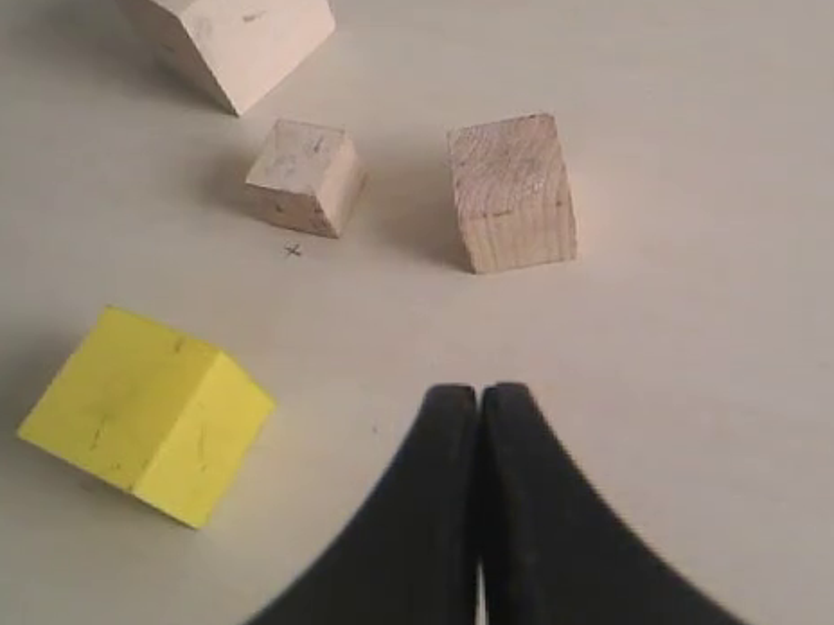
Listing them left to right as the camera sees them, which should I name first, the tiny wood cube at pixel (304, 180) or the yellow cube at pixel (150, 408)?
the yellow cube
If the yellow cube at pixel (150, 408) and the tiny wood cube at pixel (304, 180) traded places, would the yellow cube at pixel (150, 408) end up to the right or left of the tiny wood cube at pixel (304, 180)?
right
